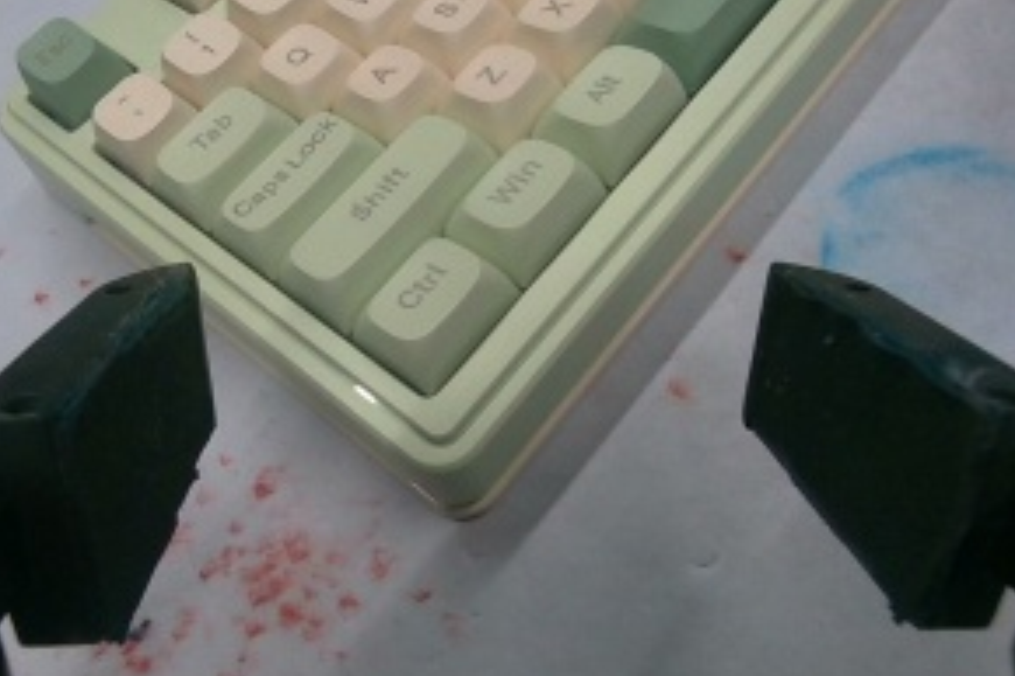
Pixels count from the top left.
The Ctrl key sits 117 mm from the camera.
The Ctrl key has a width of 21 mm.
